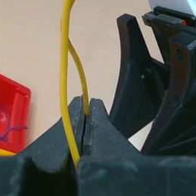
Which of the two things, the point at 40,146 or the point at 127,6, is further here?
the point at 127,6

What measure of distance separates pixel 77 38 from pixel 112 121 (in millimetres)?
372

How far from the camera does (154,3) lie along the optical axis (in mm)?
220

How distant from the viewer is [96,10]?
0.649 metres

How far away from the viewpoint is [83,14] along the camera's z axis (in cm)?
64.4

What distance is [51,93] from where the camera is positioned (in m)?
0.527

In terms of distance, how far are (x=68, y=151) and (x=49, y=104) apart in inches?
17.25

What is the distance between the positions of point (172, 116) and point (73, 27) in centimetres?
46.2

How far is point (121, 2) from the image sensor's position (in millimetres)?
662

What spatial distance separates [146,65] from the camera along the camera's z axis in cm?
25.7

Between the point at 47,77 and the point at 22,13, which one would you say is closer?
the point at 47,77

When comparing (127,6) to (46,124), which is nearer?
(46,124)

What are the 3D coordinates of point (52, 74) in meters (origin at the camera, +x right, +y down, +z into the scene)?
(-0.086, -0.044, 0.551)

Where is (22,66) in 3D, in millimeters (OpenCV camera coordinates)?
(-147, -62, 567)

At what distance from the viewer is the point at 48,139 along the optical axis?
0.092 metres

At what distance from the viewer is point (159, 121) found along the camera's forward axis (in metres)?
0.211

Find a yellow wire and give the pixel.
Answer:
(65, 30)

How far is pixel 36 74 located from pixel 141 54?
34.0cm
